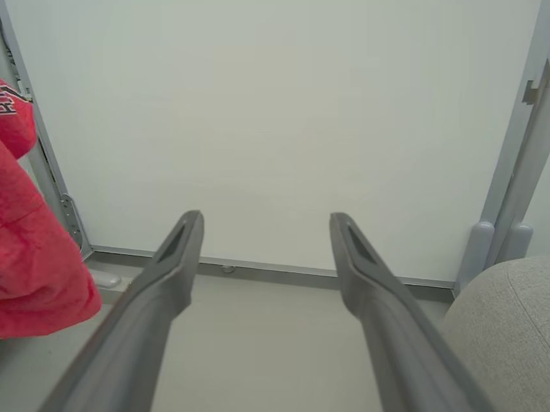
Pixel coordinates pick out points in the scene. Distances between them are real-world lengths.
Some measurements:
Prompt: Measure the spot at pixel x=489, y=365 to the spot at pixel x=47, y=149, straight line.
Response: 0.846 m

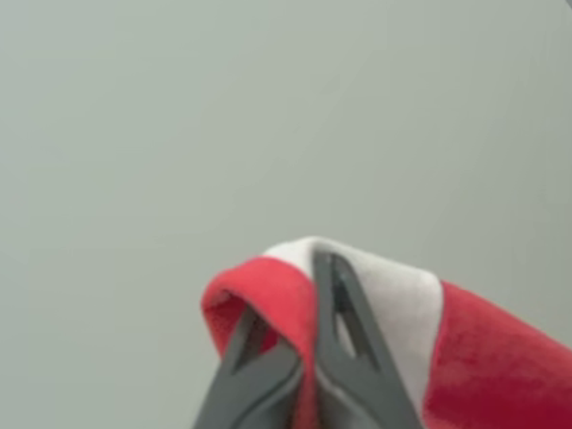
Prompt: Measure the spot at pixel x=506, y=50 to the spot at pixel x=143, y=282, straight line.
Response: 0.425 m

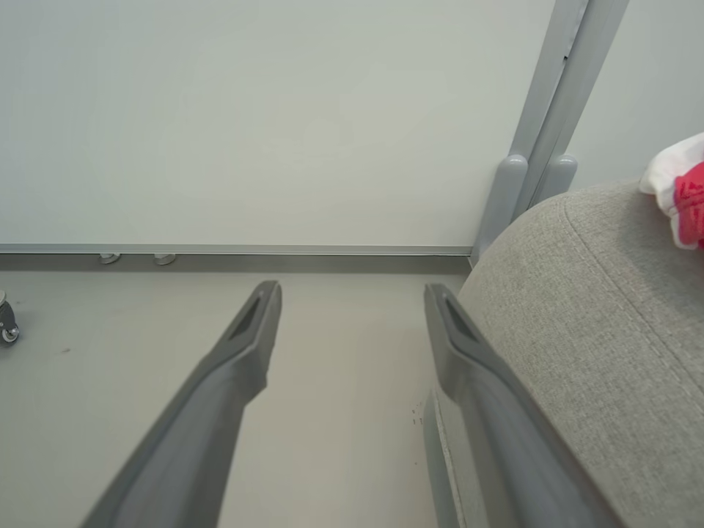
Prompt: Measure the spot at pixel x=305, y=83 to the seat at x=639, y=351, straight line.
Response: 0.380 m

